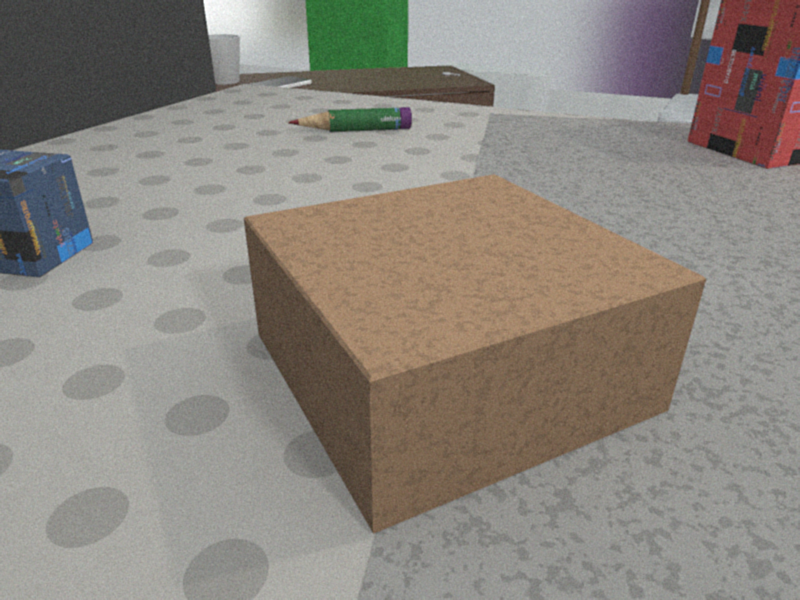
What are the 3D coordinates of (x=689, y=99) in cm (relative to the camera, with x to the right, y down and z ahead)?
(97.1, -67.3, 203.9)

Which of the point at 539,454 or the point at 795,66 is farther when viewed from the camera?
the point at 795,66

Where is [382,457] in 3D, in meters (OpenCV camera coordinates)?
(-0.004, 0.036, 0.139)

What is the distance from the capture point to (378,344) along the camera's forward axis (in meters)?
0.138

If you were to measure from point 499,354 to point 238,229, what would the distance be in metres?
0.212

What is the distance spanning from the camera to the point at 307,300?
0.156 meters

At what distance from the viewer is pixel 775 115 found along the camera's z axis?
15.69 inches

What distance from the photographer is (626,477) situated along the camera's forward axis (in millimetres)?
168

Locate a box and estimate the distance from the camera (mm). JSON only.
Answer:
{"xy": [462, 334], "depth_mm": 142}

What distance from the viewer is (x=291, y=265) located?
0.172 m

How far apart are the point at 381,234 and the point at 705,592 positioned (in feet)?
0.416

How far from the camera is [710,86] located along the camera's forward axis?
1.447 feet

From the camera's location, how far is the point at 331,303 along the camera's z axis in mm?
154

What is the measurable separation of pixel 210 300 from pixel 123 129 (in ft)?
1.035

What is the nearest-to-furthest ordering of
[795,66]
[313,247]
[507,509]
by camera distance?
[507,509] → [313,247] → [795,66]

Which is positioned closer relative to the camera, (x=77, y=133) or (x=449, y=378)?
(x=449, y=378)

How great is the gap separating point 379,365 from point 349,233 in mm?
72

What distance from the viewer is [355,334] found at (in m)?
0.141
